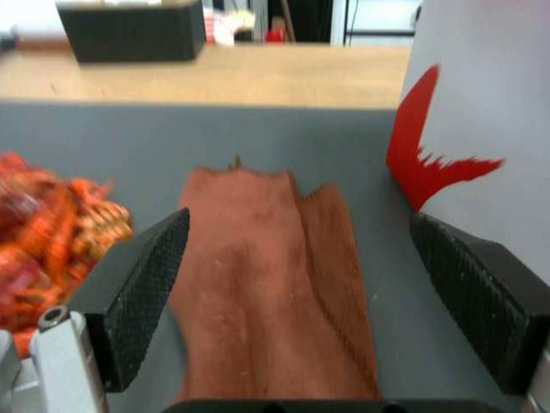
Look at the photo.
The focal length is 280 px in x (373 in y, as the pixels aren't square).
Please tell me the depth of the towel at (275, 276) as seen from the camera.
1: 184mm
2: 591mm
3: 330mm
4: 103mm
1
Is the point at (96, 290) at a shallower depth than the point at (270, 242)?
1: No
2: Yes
2
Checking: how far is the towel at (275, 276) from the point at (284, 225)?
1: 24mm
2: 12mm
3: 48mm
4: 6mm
3
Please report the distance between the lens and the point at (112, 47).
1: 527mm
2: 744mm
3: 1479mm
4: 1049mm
1
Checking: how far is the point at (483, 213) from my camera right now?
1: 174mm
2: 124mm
1
